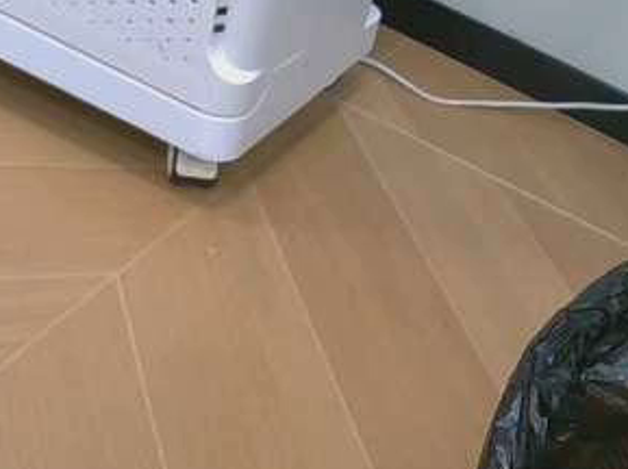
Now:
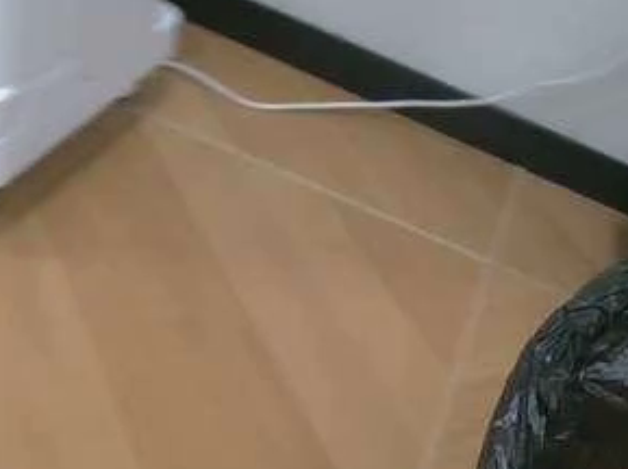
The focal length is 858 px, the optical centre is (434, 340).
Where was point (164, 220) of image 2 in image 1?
[361, 199]
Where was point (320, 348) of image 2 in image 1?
[502, 325]
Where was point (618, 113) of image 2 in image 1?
out of view
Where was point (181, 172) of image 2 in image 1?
[375, 157]
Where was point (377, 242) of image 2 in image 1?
[550, 233]
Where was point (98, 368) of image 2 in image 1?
[311, 324]
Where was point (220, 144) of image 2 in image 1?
[408, 134]
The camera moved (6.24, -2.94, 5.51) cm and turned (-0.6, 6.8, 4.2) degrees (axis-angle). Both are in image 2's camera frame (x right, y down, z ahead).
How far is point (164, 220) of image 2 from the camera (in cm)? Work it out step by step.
Same point in image 1: (361, 199)
Lens distortion: small
With the camera's turn undone = (361, 199) rotated by (0.6, -6.8, -4.2) degrees = (246, 197)
Parallax in x = 246 - 164 = 82 px
Pixels from centre = 246 - 434 = -188 px
Depth = (focal length * move right - pixels from centre * move ahead) / parallax = (858 * 6.24 - (-188) * 5.51) / 82 = (5353.92 - (-1035.88)) / 82 = 6389.8 / 82 = 77.9 cm
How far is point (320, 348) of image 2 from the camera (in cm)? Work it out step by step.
Same point in image 1: (502, 325)
Lens distortion: small
With the camera's turn undone = (502, 325) rotated by (0.6, -6.8, -4.2) degrees = (398, 315)
Parallax in x = 398 - 320 = 78 px
Pixels from centre = 398 - 434 = -36 px
Depth = (focal length * move right - pixels from centre * move ahead) / parallax = (858 * 6.24 - (-36) * 5.51) / 78 = (5353.92 - (-198.36)) / 78 = 5552.28 / 78 = 71.2 cm
